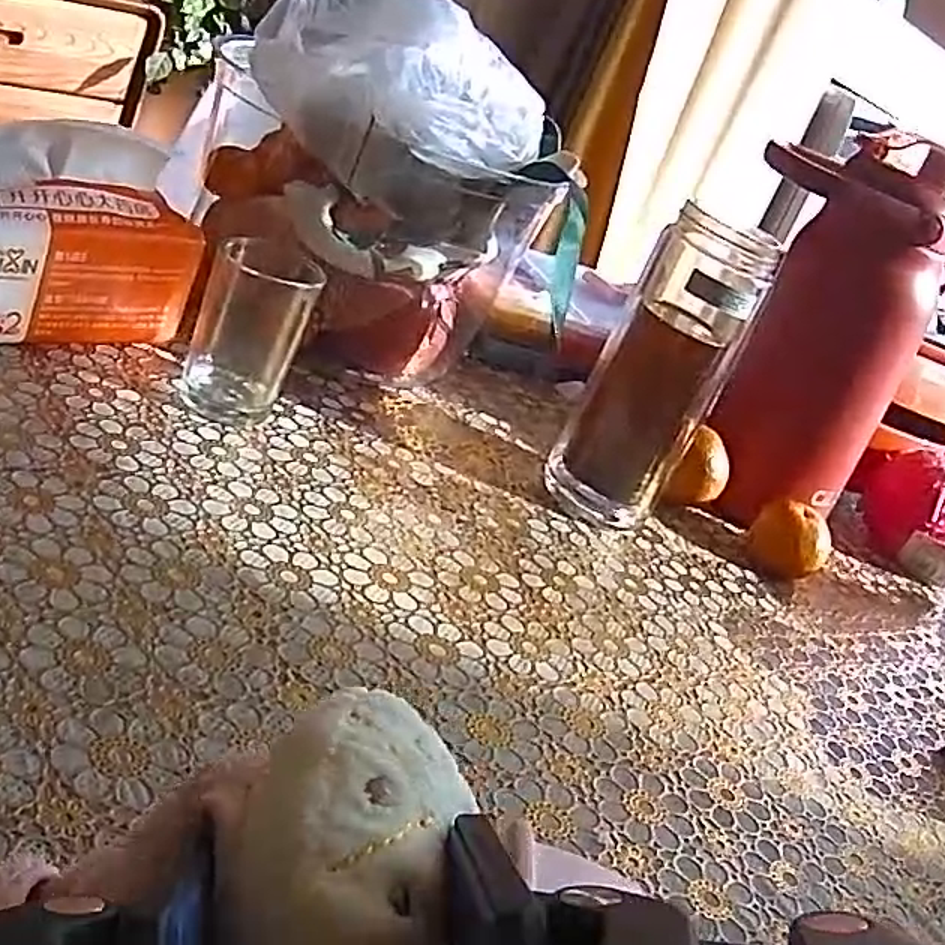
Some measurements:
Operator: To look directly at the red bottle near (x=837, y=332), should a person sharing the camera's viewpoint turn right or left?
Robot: Right.
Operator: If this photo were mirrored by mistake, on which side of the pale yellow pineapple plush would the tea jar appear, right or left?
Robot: Left.
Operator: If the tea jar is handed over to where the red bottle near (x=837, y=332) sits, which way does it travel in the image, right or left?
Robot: Right.
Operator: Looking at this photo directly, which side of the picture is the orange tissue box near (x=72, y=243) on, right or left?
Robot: Left.
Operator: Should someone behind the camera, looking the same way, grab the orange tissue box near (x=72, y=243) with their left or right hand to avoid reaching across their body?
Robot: Left.
